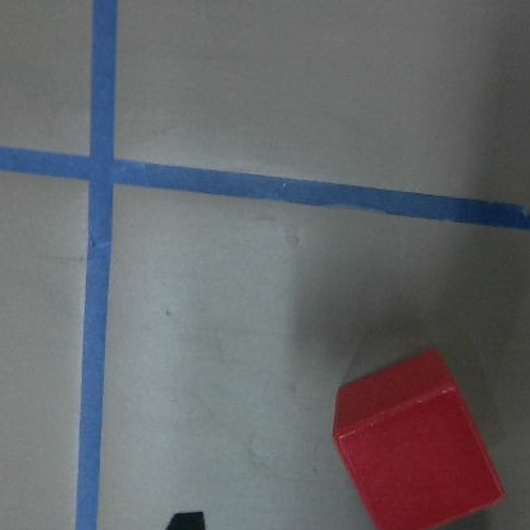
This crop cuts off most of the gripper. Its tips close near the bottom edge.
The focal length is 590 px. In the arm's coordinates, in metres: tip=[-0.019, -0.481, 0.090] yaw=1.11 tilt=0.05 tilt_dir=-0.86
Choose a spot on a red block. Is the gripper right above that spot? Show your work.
Red block: at (414, 453)
Where the gripper would land: (375, 447)
Error right in the image: about 0.014 m
Error up in the image: about -0.003 m
Image right, in the arm's axes = (cos(yaw), sin(yaw)) = (cos(1.11), sin(1.11)) = (0.445, 0.896)
Image up, in the arm's axes = (-sin(yaw), cos(yaw)) = (-0.896, 0.445)
Move = error right * image right + error up * image up = 0.014 * (0.445, 0.896) + (-0.003) * (-0.896, 0.445) = (0.009, 0.011) m
New position = tip + move = (-0.019, -0.481) + (0.009, 0.011) = (-0.010, -0.470) m
Length of the move = sqrt(0.009^2 + 0.011^2) = 0.014 m
Lined up (within 0.02 m)? 0.014 < 0.02, so yes
